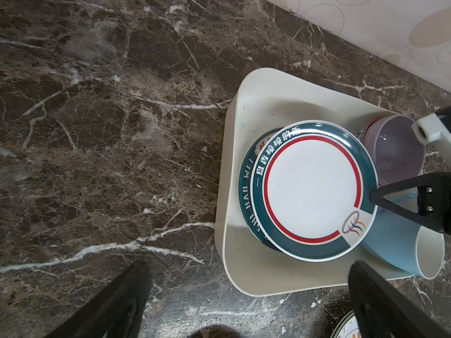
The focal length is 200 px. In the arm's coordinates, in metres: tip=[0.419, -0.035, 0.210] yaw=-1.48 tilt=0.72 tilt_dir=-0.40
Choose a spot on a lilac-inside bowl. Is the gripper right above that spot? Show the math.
Lilac-inside bowl: at (397, 152)
Going straight down, the gripper lands at: (190, 220)
Gap right in the picture ≈ 0.355 m
Gap up in the picture ≈ 0.101 m
Picture right, in the arm's axes = (cos(yaw), sin(yaw)) = (cos(-1.48), sin(-1.48)) = (0.091, -0.996)
Picture up, in the arm's axes = (-sin(yaw), cos(yaw)) = (0.996, 0.091)
Move = gap right × picture right + gap up × picture up = 0.355 × (0.091, -0.996) + 0.101 × (0.996, 0.091) = (0.133, -0.344) m
Target = tip + move = (0.419, -0.035) + (0.133, -0.344) = (0.552, -0.379) m
Distance to move = √(0.133² + (-0.344)²) = 0.369 m
Lined up (within 0.02 m)? 0.369 ≥ 0.02, so no
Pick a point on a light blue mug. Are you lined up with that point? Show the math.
Light blue mug: at (401, 242)
Going straight down, the gripper lands at: (190, 220)
Gap right in the picture ≈ 0.297 m
Gap up in the picture ≈ -0.037 m
Picture right, in the arm's axes = (cos(yaw), sin(yaw)) = (cos(-1.48), sin(-1.48)) = (0.091, -0.996)
Picture up, in the arm's axes = (-sin(yaw), cos(yaw)) = (0.996, 0.091)
Move = gap right × picture right + gap up × picture up = 0.297 × (0.091, -0.996) + (-0.037) × (0.996, 0.091) = (-0.010, -0.299) m
Target = tip + move = (0.419, -0.035) + (-0.010, -0.299) = (0.409, -0.334) m
Distance to move = √((-0.010)² + (-0.299)²) = 0.299 m
Lined up (within 0.02 m)? 0.299 ≥ 0.02, so no
